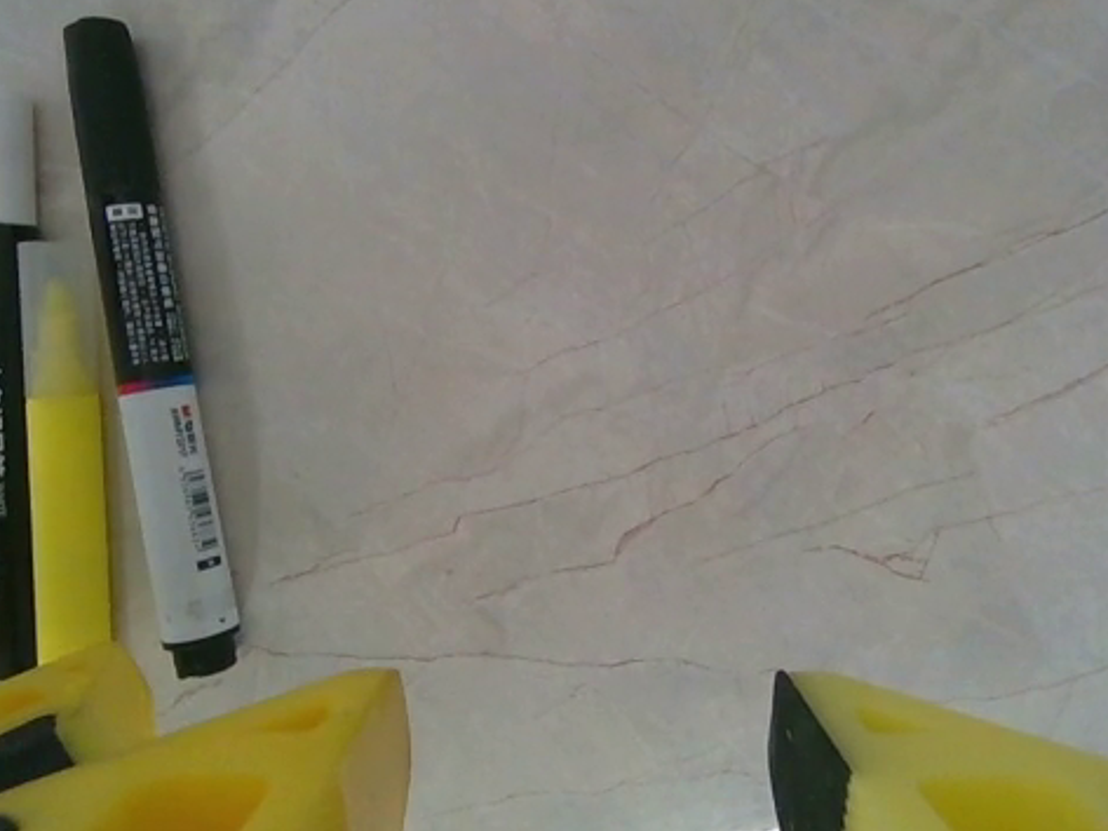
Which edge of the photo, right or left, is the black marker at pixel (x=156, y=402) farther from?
right

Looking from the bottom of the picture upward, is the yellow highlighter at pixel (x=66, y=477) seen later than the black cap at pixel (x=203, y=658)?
yes

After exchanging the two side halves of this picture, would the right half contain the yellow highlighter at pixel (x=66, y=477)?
yes

